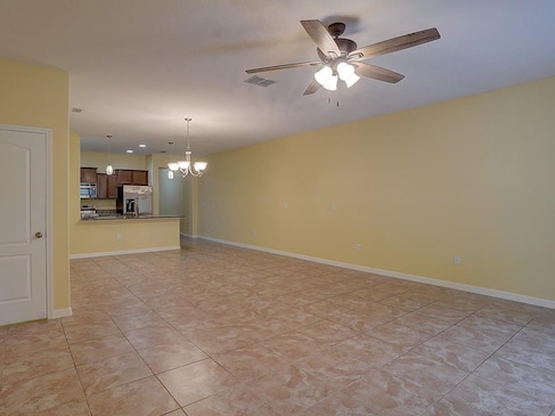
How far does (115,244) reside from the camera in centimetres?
715

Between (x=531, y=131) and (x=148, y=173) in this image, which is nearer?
(x=531, y=131)

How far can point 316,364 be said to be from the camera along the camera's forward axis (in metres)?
2.59

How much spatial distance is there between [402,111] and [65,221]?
16.5 feet

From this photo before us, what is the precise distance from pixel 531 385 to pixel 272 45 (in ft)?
10.9

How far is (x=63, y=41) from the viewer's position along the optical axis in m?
2.74

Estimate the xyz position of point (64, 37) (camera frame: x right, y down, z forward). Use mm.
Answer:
(-1861, -1491, 2666)

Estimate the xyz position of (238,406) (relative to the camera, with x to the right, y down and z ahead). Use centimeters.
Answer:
(-25, 125, 203)

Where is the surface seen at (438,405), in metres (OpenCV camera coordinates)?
(1.01, 1.25, 2.14)

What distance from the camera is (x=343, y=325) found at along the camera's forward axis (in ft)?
11.1

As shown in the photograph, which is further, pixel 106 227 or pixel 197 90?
pixel 106 227

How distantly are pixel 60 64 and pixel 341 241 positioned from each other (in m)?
5.10

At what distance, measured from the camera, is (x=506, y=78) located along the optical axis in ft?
13.1

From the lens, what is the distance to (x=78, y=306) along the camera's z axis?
3.76 metres

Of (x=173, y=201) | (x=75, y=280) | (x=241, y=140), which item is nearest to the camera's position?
(x=75, y=280)

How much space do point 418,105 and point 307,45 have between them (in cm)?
276

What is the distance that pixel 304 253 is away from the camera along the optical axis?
23.1 ft

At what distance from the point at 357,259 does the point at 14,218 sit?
16.8ft

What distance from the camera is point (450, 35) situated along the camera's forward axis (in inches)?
116

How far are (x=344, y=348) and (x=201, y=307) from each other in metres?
1.79

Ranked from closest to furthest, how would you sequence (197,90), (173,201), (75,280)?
(197,90), (75,280), (173,201)

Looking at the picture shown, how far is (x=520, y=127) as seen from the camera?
4249 mm
